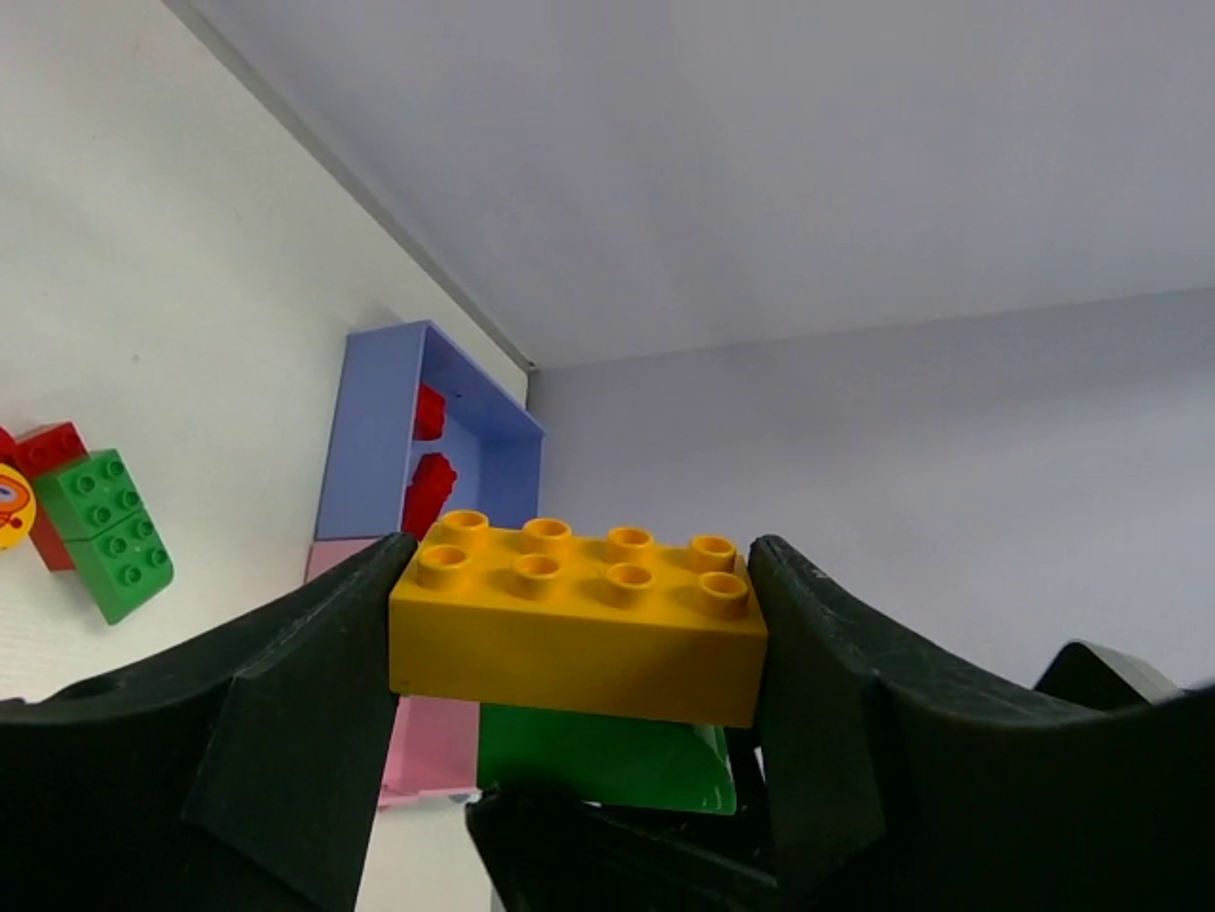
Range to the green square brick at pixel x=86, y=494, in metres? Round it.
0.32 metres.
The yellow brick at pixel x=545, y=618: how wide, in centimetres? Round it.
3 centimetres.
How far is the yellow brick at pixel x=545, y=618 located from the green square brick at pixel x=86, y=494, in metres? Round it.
0.30 metres.
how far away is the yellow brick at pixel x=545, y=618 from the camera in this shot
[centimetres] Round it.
12 centimetres.
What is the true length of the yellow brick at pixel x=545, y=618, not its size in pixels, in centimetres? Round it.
6 centimetres.
